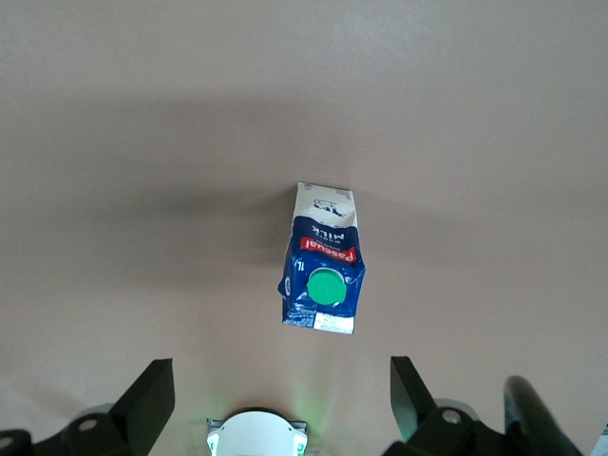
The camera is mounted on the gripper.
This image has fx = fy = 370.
Advance the TCP 0.08m along its approach direction: would it remain short of the green cap at pixel 326,285? -> Yes.
Check: the green cap at pixel 326,285 lies to the left of the end effector? -> No.
